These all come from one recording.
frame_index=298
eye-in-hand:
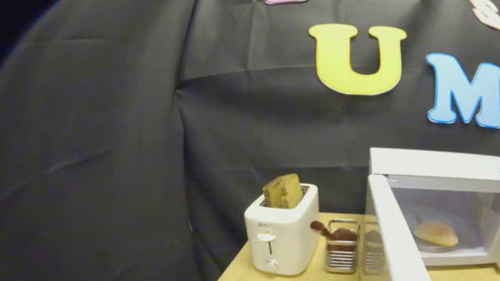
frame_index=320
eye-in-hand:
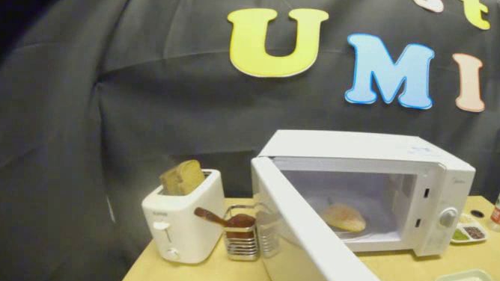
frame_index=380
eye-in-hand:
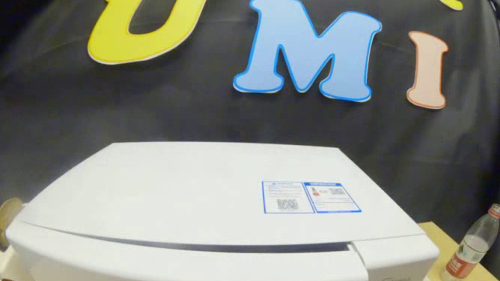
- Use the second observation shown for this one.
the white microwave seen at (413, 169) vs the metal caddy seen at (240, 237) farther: The metal caddy.
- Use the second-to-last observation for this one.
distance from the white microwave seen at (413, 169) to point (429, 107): 58.2 cm.
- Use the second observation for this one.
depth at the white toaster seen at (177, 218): 45.8 cm.
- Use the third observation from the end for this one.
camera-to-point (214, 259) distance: 94.6 cm.
